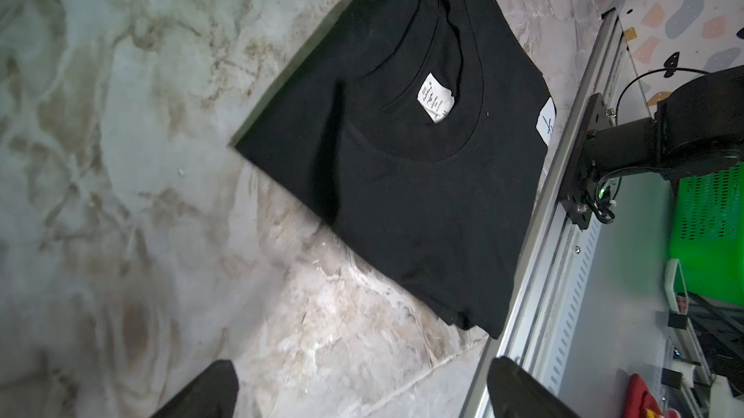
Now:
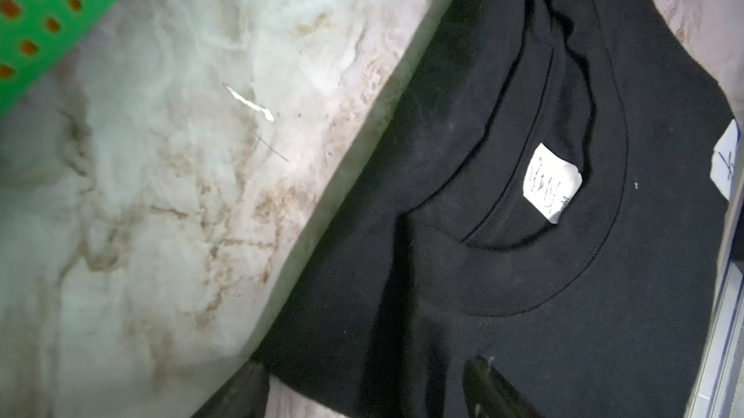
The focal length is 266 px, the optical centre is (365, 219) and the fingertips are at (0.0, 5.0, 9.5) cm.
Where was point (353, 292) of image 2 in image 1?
[306, 114]
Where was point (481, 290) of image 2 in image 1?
[386, 136]
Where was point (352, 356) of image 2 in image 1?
[304, 152]
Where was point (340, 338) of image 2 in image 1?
[296, 140]
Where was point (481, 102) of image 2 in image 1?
[391, 31]
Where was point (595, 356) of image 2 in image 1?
[458, 205]
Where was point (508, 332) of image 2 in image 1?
[403, 169]
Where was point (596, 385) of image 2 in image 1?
[457, 223]
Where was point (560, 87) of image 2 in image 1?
[443, 42]
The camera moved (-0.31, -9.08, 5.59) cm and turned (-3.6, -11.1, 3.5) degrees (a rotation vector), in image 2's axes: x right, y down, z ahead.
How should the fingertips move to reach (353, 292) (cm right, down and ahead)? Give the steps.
In image 1: (306, 114)
Lens distortion: small, but non-square pixels can throw off triangulation
Depth by eye ≈ 9.6 cm
Right of the camera ≈ -0.5 cm
Down from the camera ≈ 2.5 cm
Offset = (right, down, depth) - fingertips = (-0.5, 2.5, 9.6) - (0.0, 5.0, 9.5) = (-0.5, -2.5, 0.1) cm
Between the fingers? no
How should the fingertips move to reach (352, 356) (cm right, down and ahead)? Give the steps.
In image 1: (304, 152)
Lens distortion: small
Corrected for the turn = (304, 152) rotated by (3.6, 11.1, -3.5) degrees = (352, 138)
Parallax in y = 138 - 356 = -218 px
Pixels from centre = 138 - 219 = -81 px
Depth = (focal length · move down - pixels from centre · move ahead) / parallax = (266 · (-9.08) - (-81) · 5.59) / (-218) = (-2415.28 - (-452.79)) / (-218) = -1962.49 / (-218) = 9.0 cm
Right of the camera ≈ -0.4 cm
Down from the camera ≈ 4.4 cm
Offset = (right, down, depth) - fingertips = (-0.4, 4.4, 9.0) - (0.0, 5.0, 9.5) = (-0.4, -0.6, -0.5) cm
Between the fingers? yes
